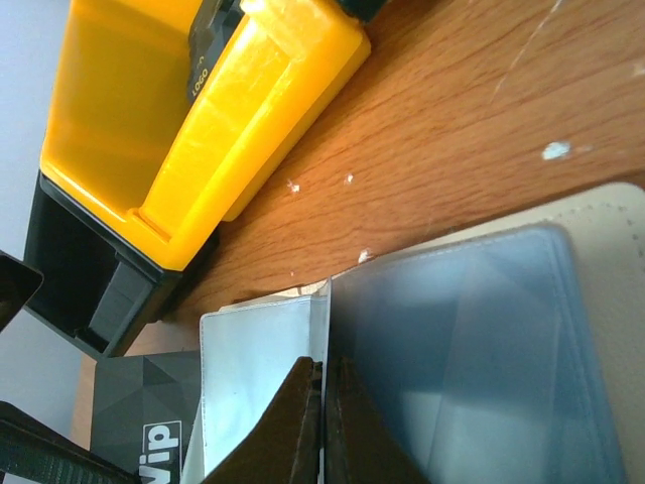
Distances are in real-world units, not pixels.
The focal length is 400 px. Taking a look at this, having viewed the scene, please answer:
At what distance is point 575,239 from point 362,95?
0.08 m

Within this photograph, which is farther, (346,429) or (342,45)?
(342,45)

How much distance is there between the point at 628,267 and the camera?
65 mm

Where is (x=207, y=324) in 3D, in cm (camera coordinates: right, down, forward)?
(-4.7, 3.4, 16.0)

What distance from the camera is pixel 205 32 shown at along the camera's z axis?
0.681 ft

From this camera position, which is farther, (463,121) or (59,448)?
(59,448)

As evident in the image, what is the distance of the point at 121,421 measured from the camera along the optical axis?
6.19 inches

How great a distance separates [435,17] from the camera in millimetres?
110

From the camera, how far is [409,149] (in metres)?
0.11

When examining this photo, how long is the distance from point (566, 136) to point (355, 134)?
6.7 centimetres

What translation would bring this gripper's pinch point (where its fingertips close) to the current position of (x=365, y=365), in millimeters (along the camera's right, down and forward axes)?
(10, 2, 13)

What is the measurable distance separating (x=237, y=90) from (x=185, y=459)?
0.14m

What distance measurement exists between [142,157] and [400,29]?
0.12m

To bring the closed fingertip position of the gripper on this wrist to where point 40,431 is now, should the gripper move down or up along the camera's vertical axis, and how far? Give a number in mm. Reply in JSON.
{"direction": "down", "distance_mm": 44}

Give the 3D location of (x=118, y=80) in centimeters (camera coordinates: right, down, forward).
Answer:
(-10.0, -7.8, 19.2)

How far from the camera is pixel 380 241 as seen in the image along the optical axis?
115 millimetres

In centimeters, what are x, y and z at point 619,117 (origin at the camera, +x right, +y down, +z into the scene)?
(5.4, -2.2, 7.1)

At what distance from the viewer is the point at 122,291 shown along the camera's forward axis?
19.1 centimetres

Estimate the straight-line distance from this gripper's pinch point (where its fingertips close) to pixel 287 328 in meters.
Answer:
0.04

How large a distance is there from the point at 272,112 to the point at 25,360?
578mm

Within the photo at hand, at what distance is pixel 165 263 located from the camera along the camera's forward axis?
16.0cm

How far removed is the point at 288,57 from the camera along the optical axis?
9.9 centimetres

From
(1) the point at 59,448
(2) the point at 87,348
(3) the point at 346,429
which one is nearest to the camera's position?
(3) the point at 346,429

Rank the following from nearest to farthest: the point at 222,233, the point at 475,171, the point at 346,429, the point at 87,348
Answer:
the point at 346,429, the point at 475,171, the point at 222,233, the point at 87,348

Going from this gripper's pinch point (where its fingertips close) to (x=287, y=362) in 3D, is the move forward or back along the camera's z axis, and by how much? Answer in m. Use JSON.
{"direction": "forward", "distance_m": 0.037}

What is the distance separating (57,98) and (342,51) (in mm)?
138

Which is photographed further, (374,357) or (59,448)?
(59,448)
